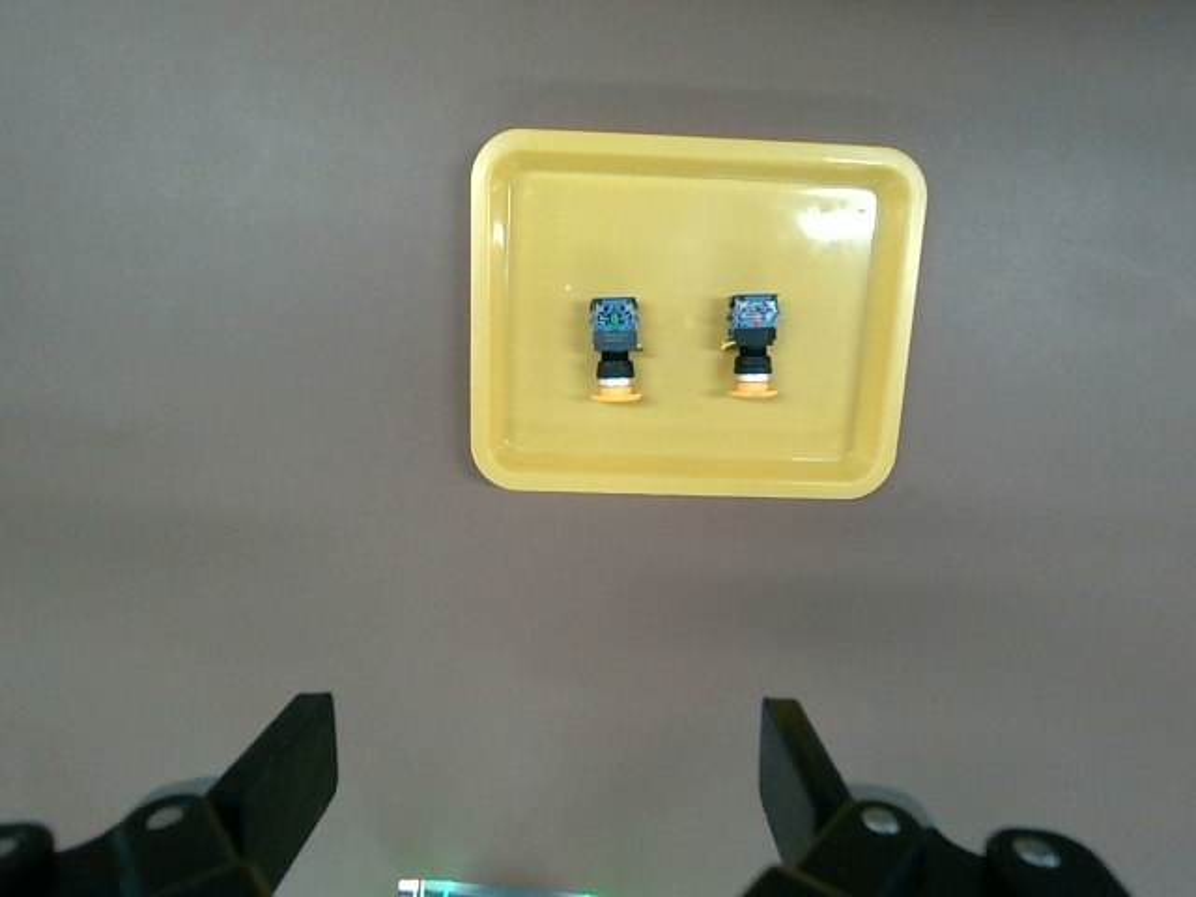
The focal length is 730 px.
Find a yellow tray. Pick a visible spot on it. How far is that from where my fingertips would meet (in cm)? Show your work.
Where the fingertips would meet: pixel (555, 714), depth ≈ 16.4 cm
Yellow tray: pixel (675, 223), depth ≈ 55.3 cm
Forward = object depth − fingertip depth = 55.3 − 16.4 = 38.9 cm
Right of the fingertips ≈ 6.6 cm
Down from the fingertips ≈ -23.4 cm
Distance = √(forward² + right² + down²) = √(38.9² + 6.6² + (-23.4)²) = 45.9 cm
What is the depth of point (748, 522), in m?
0.602
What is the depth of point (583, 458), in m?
0.585
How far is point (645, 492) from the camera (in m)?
0.572
